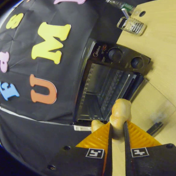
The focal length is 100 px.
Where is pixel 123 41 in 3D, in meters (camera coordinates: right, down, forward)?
(0.183, -0.301, 0.462)

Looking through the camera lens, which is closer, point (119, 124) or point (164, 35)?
point (119, 124)

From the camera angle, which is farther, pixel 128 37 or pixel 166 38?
pixel 128 37

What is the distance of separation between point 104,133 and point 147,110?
0.688ft

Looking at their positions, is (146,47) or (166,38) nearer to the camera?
(166,38)

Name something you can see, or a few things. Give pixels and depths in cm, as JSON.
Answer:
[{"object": "food", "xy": [121, 113], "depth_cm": 13.2}]

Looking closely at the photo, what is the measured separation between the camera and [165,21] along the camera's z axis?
0.170 m

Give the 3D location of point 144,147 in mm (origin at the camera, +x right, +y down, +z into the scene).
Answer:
(46, 64, 61)

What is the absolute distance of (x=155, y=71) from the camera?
230 mm

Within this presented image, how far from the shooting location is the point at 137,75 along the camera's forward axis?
0.278 m

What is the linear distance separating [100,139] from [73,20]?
0.773 metres

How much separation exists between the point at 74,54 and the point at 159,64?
23.94 inches

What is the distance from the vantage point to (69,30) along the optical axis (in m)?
0.583

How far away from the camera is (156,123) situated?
197 millimetres

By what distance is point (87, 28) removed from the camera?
57.2 centimetres

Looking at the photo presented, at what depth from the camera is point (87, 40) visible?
0.624 metres

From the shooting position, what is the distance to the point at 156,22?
8.50 inches

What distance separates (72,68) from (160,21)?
68.1 centimetres
